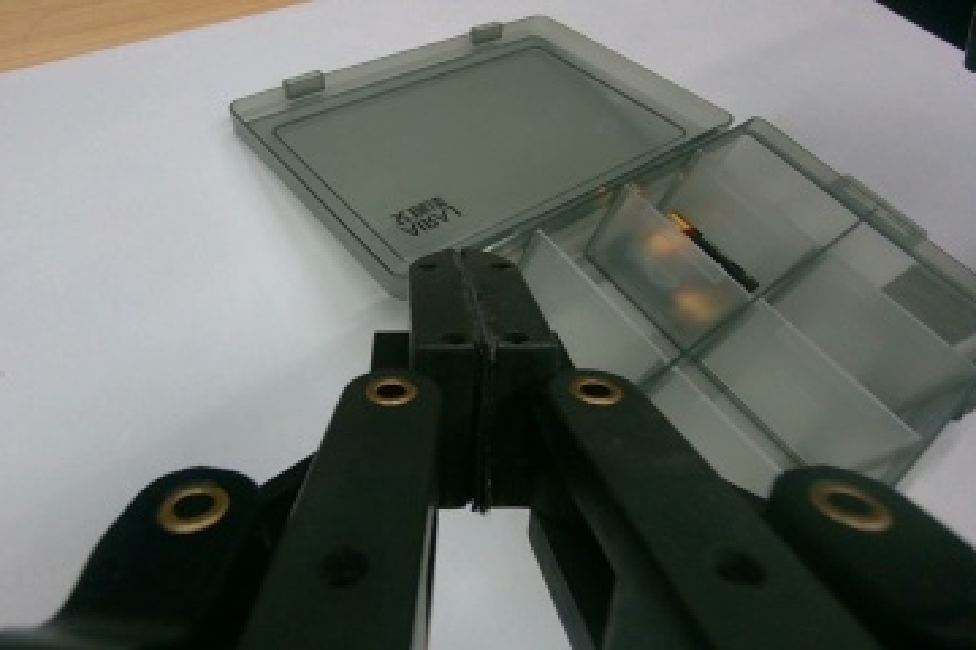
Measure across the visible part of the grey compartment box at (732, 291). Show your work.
Physical span ≈ 28.8 cm
Edge pixels: (335, 73), (952, 413)
Apparent span = √((952 - 335)² + (413 - 73)²) = 704 px
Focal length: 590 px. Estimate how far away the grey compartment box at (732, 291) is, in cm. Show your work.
Depth = focal length × physical span / apparent span = 590 × 28.8 / 704 = 24.1 cm
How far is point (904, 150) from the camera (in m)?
0.356
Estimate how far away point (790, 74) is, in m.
0.387
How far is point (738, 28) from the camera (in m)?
0.413
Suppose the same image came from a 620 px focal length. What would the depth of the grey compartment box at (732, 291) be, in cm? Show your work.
Depth = focal length × physical span / apparent span = 620 × 28.8 / 704 = 25.4 cm
